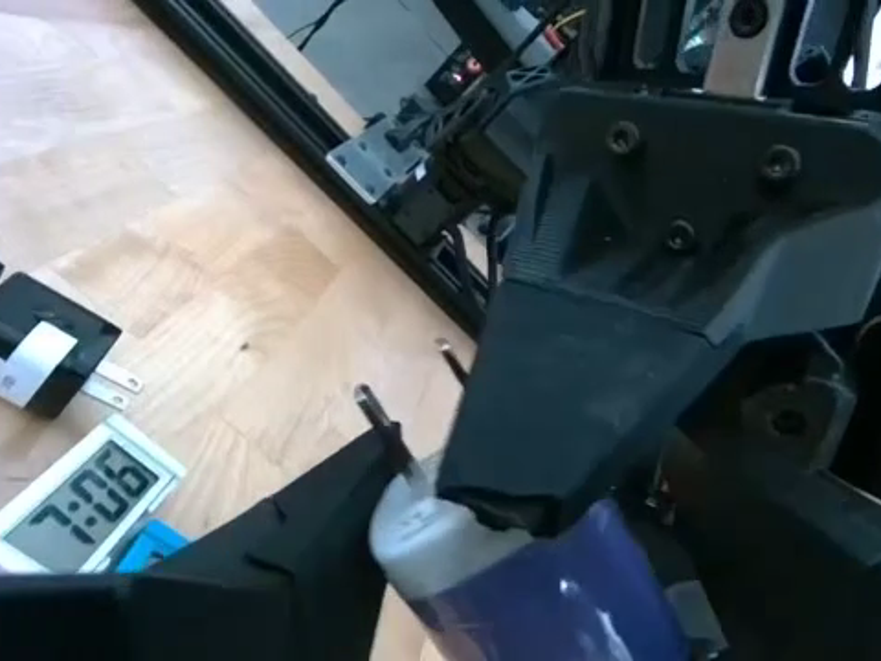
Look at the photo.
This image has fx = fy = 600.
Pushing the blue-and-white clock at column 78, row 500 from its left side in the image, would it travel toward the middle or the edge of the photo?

the middle

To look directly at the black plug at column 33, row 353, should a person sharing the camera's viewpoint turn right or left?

left

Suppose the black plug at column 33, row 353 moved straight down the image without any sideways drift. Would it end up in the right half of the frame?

no

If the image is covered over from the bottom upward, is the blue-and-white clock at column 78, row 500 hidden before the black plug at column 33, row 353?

yes

